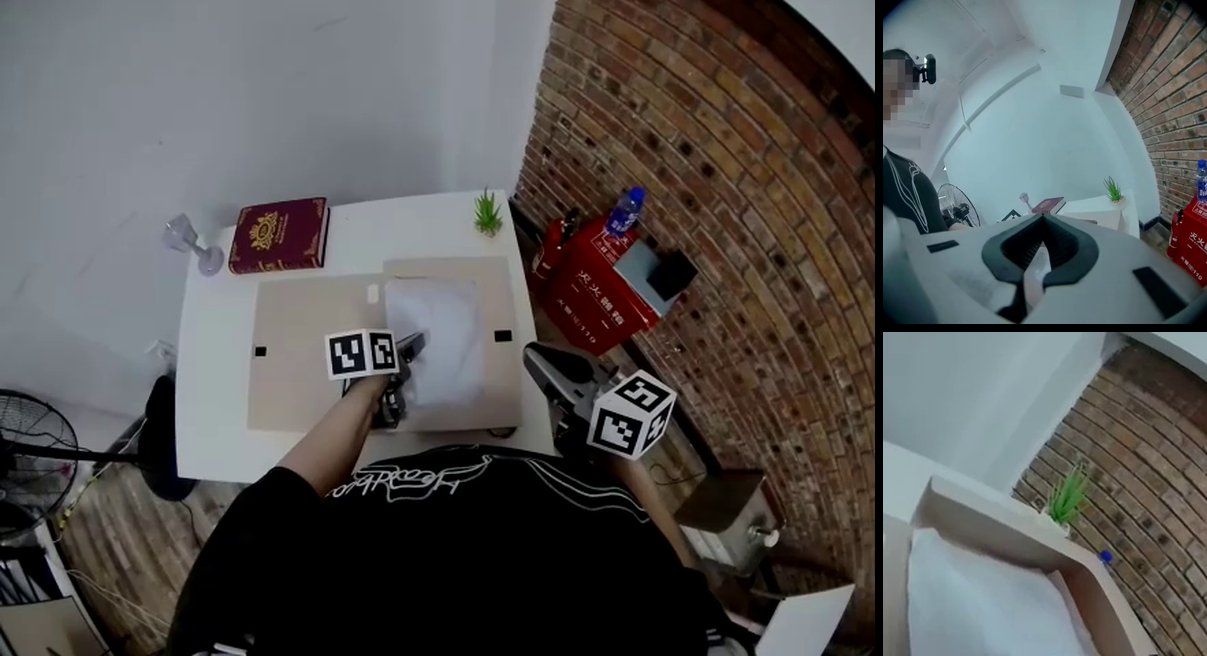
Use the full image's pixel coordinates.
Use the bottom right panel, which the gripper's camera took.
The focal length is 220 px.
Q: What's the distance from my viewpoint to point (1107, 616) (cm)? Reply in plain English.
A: Point (1107, 616) lies at roughly 18.4 centimeters from the camera.
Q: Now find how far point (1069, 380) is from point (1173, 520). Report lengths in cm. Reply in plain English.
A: The actual distance between point (1173, 520) and point (1069, 380) is close to 59.1 centimeters.
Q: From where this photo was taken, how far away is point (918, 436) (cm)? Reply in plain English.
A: The camera sees point (918, 436) at a depth of 61.0 centimeters.
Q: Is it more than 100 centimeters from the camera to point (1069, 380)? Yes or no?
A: no
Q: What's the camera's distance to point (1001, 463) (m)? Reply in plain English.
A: The distance from the camera to point (1001, 463) is 0.825 meters.
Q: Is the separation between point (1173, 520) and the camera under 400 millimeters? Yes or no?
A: no
